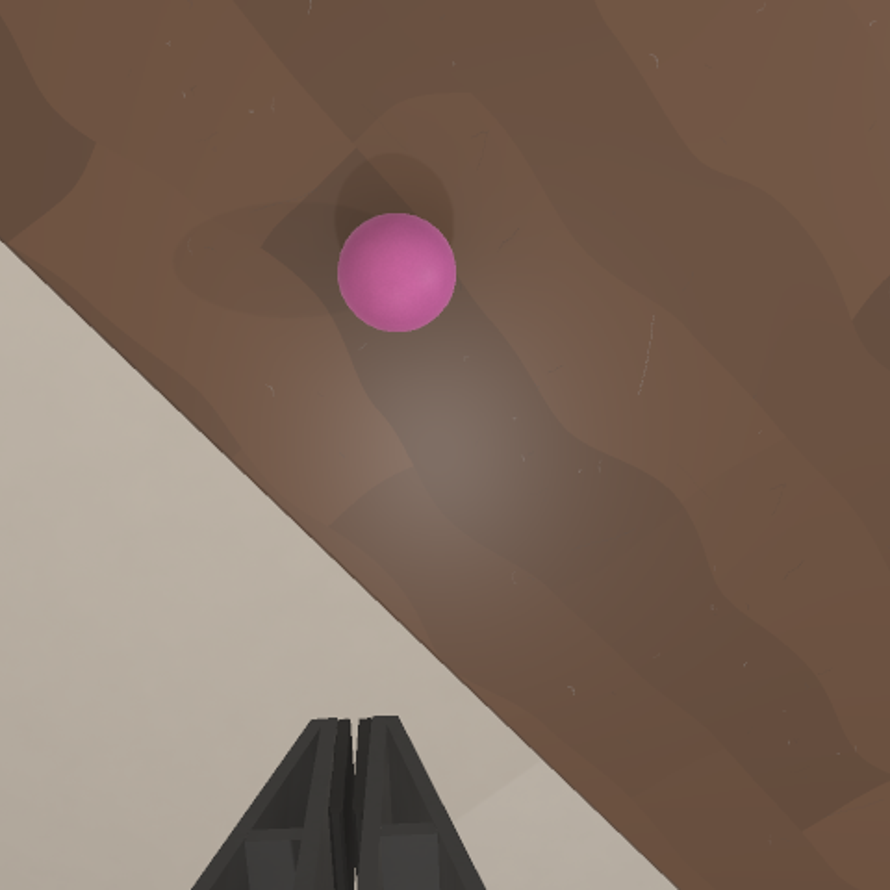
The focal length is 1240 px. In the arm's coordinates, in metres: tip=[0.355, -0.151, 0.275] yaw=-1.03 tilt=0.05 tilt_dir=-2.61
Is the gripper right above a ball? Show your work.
Ball: pixel (397, 271)
Spot straight below the gripper: (394, 196)
Offset right in the image ≈ 0.001 m
Offset up in the image ≈ -0.016 m
Image right, in the arm's axes = (cos(yaw), sin(yaw)) = (cos(-1.03), sin(-1.03)) = (0.515, -0.857)
Image up, in the arm's axes = (-sin(yaw), cos(yaw)) = (0.857, 0.515)
Move = offset right × image right + offset up × image up = 0.001 × (0.515, -0.857) + (-0.016) × (0.857, 0.515) = (-0.013, -0.009) m
Goal = tip + move = (0.355, -0.151) + (-0.013, -0.009) = (0.342, -0.160) m
Length of the move = √((-0.013)² + (-0.009)²) = 0.016 m
Lined up (within 0.02 m)? 0.016 < 0.02, so yes
